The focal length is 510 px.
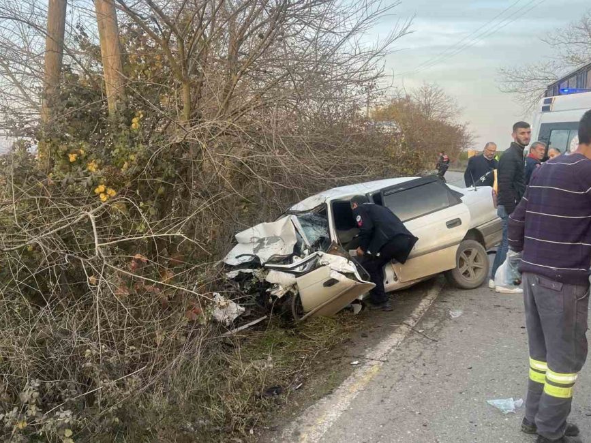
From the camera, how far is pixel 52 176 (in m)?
4.78

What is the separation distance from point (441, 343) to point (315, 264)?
139 cm

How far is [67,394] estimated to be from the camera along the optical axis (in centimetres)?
344

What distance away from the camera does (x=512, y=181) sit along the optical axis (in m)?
6.78

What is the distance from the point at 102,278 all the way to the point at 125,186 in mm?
1182

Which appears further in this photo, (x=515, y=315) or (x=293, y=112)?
(x=293, y=112)

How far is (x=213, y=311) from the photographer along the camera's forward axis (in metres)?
4.46

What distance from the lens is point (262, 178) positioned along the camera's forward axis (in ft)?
19.9

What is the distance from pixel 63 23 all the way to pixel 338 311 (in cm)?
466

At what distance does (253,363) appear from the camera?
13.9ft

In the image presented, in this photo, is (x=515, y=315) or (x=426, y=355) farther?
(x=515, y=315)

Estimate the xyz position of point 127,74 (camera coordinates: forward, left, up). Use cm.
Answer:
(616, 204, 179)

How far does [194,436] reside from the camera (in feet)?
10.8

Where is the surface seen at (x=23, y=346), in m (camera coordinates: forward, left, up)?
(3.55, 1.94, -0.89)

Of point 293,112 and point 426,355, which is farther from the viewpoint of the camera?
point 293,112

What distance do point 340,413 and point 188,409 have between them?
1.08 metres

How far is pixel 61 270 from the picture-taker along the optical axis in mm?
4258

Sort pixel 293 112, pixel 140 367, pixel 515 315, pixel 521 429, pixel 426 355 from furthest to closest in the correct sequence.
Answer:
pixel 293 112 → pixel 515 315 → pixel 426 355 → pixel 140 367 → pixel 521 429

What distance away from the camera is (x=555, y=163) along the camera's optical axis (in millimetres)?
3114

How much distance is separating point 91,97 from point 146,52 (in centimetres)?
91

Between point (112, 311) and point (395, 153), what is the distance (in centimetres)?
1141

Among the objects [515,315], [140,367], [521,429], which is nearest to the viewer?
[521,429]

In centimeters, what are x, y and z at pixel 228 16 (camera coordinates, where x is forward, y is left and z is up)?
(653, 87, 263)
